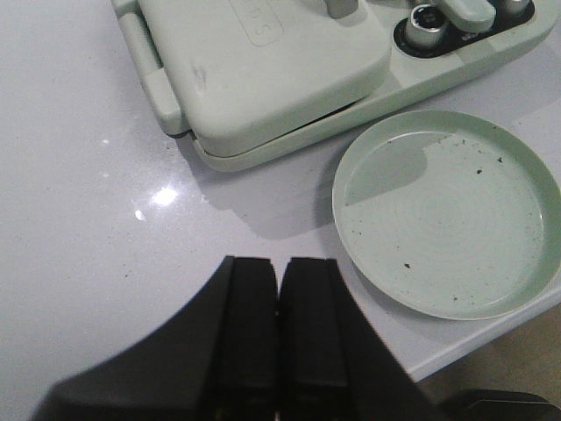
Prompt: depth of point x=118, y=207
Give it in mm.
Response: 390mm

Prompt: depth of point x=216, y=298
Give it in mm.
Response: 92mm

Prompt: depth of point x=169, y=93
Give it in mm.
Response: 339mm

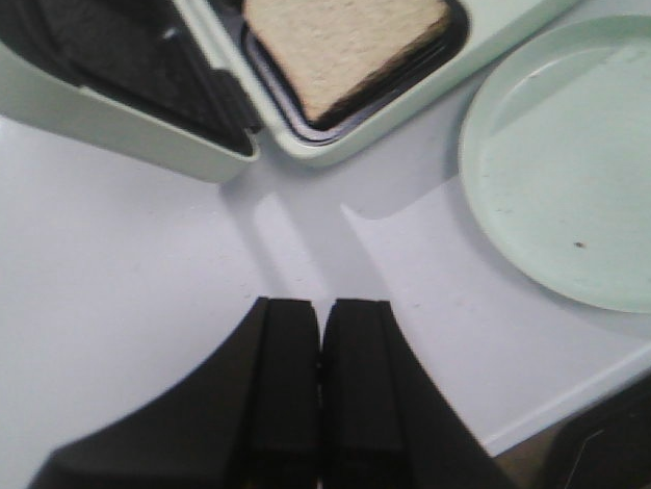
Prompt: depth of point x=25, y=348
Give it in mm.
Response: 450mm

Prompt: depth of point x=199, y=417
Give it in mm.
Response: 73mm

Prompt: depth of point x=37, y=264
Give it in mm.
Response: 465mm

